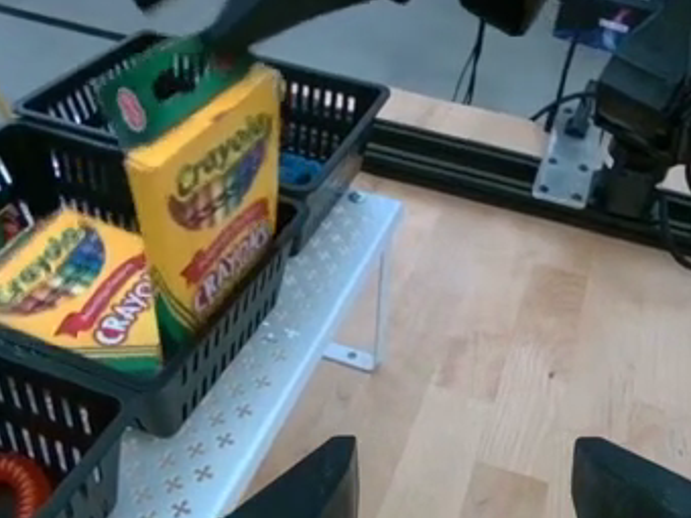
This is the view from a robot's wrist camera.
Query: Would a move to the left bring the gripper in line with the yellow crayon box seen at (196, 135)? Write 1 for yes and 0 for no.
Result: 1
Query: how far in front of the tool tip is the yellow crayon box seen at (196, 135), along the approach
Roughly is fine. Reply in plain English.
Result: Moving straight along its axis, the tool tip reaches the level of the yellow crayon box seen at (196, 135) after 10 cm.
